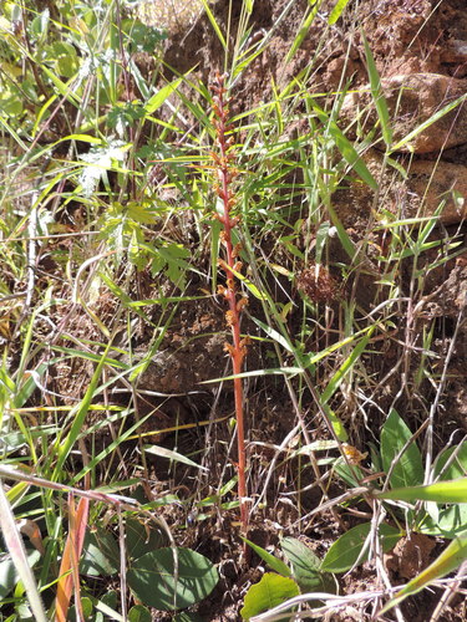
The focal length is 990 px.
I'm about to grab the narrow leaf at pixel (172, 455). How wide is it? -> 0.007 m
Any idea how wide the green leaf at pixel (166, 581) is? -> 0.048 m
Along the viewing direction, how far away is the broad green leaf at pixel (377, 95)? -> 0.790 m
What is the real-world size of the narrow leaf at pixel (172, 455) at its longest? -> 0.054 m
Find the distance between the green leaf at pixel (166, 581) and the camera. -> 0.769 m
